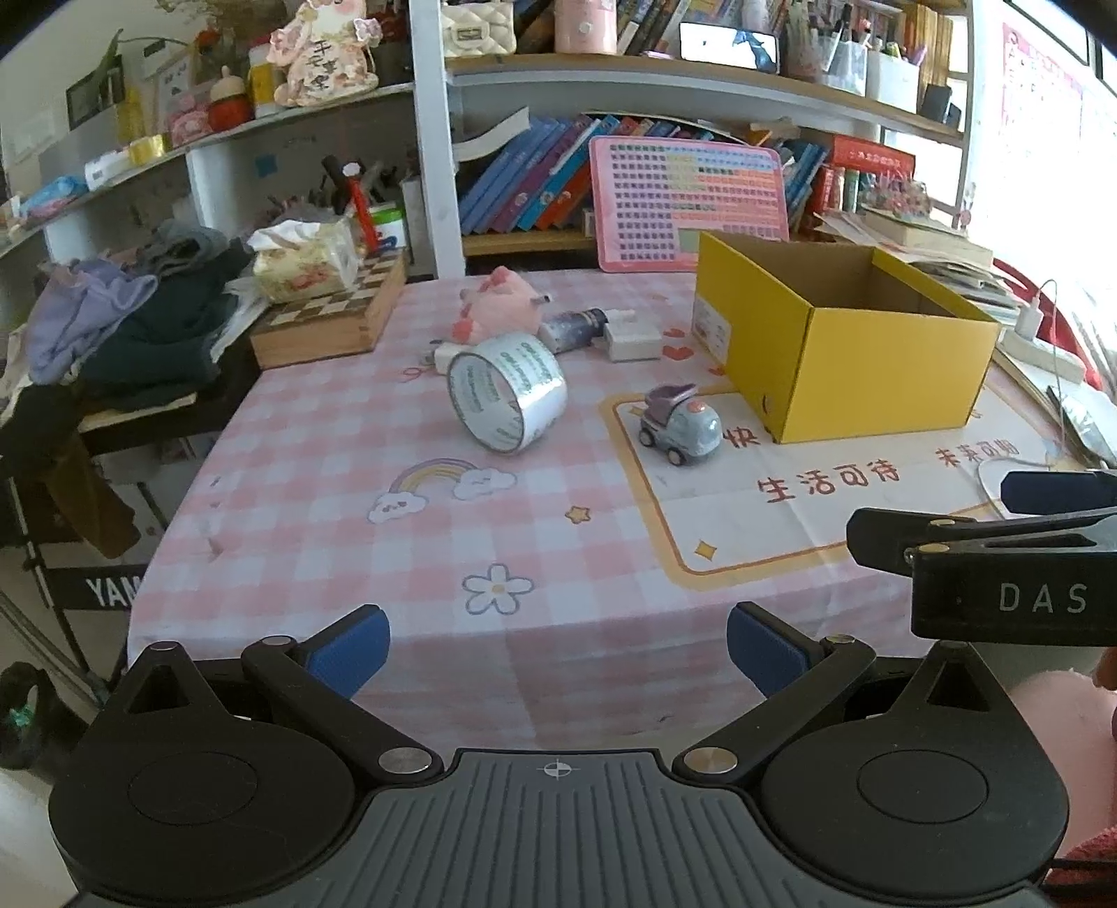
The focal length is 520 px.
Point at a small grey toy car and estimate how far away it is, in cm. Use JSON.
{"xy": [681, 425], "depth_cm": 35.6}
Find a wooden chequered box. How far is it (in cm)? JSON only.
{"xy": [329, 318], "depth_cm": 50.5}
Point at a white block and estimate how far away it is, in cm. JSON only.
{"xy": [632, 336], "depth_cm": 48.4}
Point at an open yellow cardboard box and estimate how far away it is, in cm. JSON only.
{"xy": [852, 350], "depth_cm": 33.6}
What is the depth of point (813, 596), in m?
0.285
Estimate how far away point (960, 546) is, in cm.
8.9
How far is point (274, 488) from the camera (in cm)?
36.4
